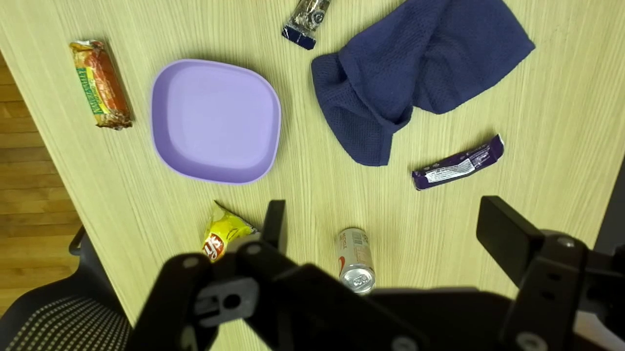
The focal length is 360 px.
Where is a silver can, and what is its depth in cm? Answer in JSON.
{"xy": [356, 258], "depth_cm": 55.9}
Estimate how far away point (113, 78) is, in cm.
49.9
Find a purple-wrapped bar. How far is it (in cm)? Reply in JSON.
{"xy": [458, 164], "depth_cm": 55.6}
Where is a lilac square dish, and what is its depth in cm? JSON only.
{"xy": [217, 177], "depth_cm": 56.9}
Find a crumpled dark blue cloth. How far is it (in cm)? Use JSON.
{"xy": [391, 72], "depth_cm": 45.9}
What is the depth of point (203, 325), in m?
0.10
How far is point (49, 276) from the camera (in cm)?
163.6
